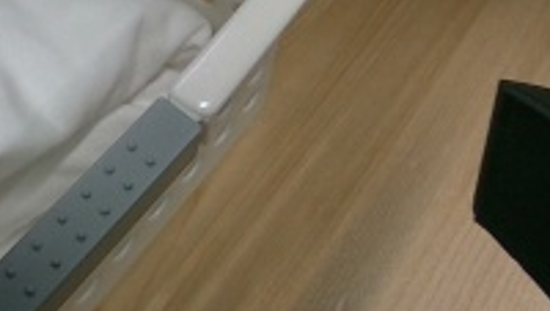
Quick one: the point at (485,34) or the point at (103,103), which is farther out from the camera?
The point at (485,34) is further away.

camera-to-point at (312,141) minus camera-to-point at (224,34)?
8.8 cm.

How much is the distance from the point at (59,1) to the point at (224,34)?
Around 7.1 cm, point to point.

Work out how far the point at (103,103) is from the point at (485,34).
My estimate is 15.0 cm.

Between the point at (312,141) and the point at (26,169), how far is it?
Estimated: 9.6 cm.

